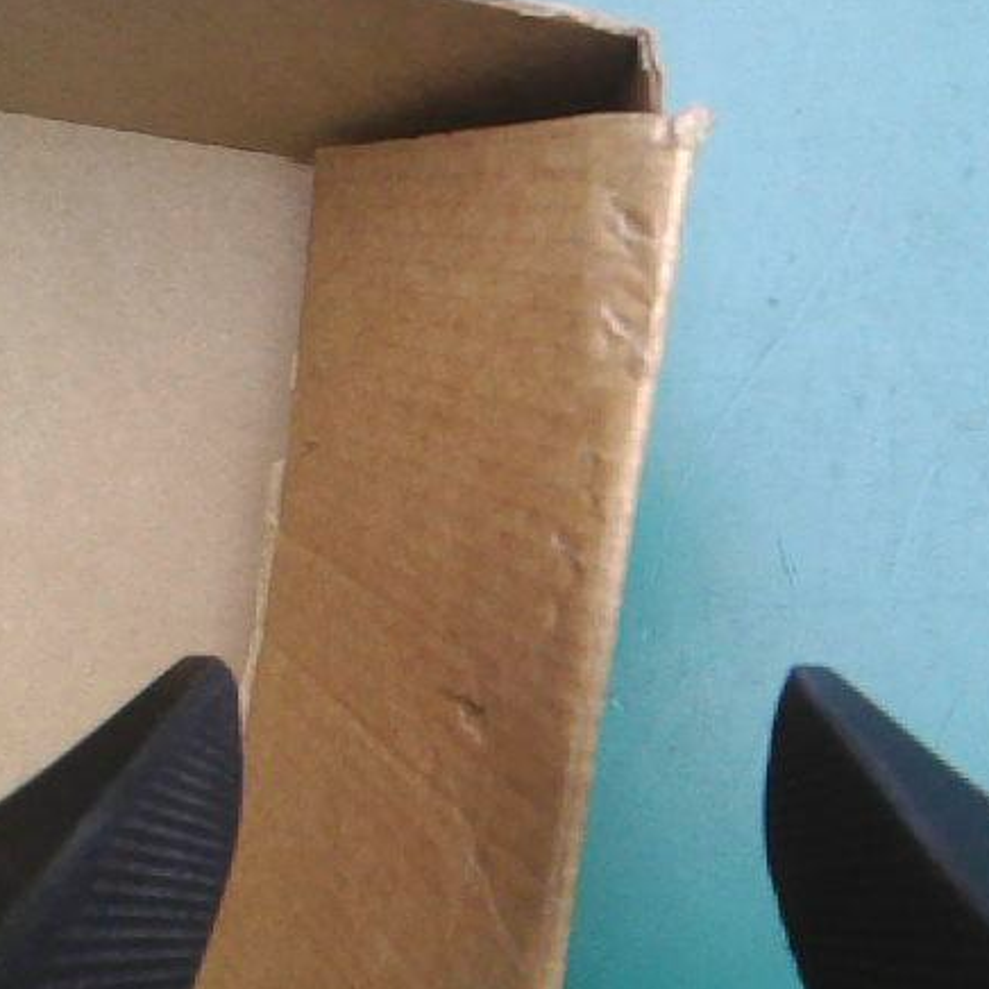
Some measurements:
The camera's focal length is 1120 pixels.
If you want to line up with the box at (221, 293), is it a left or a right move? left
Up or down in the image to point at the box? up
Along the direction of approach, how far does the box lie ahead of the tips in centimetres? 12.9
